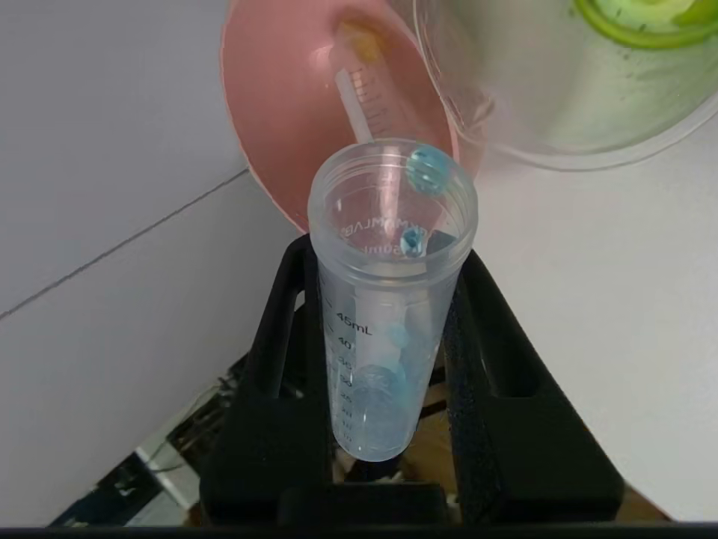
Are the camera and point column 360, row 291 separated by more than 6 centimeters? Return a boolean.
true

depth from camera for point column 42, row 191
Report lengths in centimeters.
28.3 centimeters

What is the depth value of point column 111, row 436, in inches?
21.9 inches

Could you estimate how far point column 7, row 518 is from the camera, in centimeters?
46.1 centimeters

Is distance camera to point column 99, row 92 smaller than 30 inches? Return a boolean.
true

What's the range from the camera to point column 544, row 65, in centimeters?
22.9 centimeters

